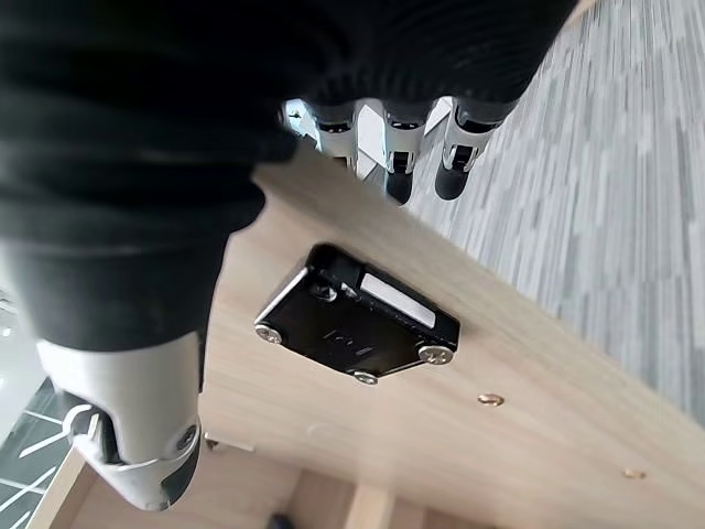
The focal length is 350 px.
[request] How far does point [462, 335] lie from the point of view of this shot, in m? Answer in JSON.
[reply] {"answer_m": 0.100}
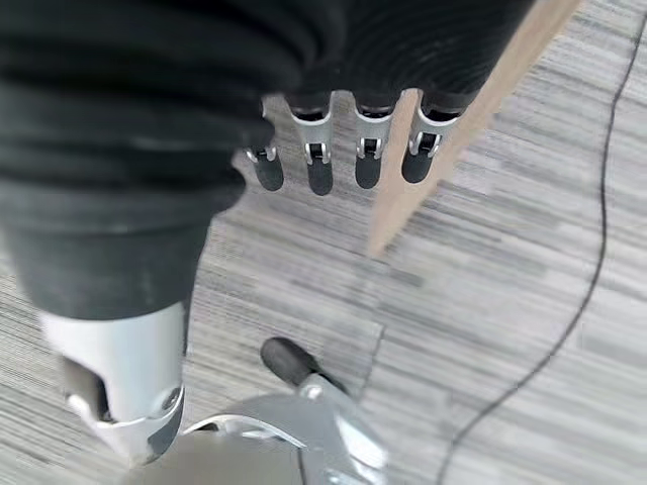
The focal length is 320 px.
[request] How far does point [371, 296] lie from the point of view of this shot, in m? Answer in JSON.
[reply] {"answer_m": 0.628}
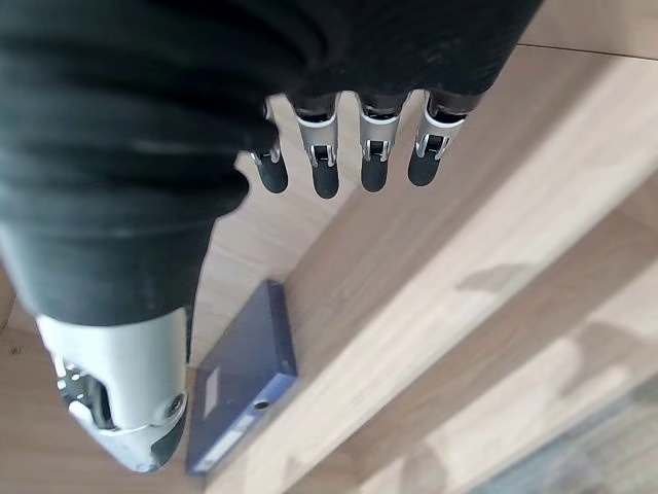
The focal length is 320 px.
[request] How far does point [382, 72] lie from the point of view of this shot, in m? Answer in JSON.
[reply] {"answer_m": 0.068}
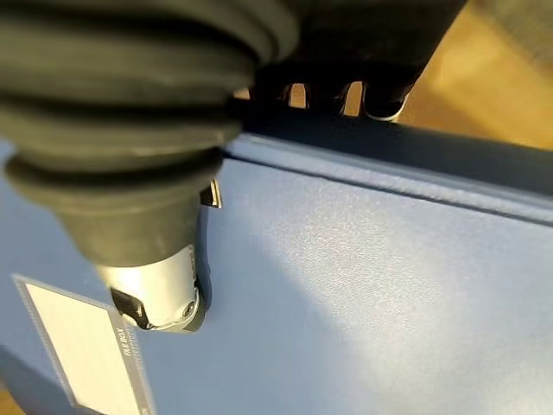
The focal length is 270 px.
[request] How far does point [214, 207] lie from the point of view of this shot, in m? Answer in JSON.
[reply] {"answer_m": 0.086}
